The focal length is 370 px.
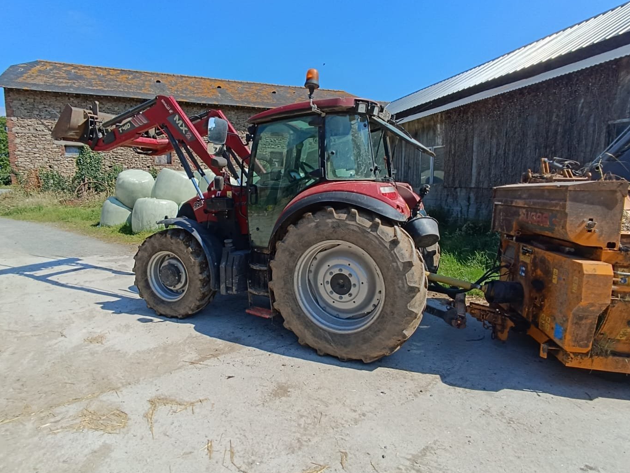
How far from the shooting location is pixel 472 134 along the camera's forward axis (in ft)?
30.3

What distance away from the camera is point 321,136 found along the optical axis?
3522 millimetres

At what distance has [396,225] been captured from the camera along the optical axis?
3.29 m

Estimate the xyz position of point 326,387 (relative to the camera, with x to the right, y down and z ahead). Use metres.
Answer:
(0.08, 1.17, 2.91)

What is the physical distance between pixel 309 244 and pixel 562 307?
199 cm

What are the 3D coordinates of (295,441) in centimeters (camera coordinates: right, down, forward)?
(-12, 126, 231)

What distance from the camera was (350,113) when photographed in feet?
11.6

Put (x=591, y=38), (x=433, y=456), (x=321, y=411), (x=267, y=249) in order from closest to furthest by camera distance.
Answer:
(x=433, y=456) < (x=321, y=411) < (x=267, y=249) < (x=591, y=38)

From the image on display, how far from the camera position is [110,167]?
741 inches

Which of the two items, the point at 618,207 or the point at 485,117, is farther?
the point at 485,117

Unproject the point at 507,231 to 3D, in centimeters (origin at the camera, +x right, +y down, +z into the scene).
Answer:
(192, -6, 384)

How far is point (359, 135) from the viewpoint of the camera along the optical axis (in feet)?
11.8

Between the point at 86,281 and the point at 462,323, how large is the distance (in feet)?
18.2

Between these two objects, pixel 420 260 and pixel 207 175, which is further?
pixel 207 175

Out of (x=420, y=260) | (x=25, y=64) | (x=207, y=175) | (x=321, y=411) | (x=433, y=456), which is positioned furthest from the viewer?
(x=25, y=64)

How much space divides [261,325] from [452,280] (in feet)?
6.83

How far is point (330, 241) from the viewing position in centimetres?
333

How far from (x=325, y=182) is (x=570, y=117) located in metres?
6.05

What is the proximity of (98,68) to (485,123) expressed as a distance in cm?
2149

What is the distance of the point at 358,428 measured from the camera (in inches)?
96.3

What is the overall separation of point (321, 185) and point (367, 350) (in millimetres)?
1539

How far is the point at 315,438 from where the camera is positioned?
2.34m

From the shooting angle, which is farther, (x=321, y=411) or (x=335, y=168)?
(x=335, y=168)
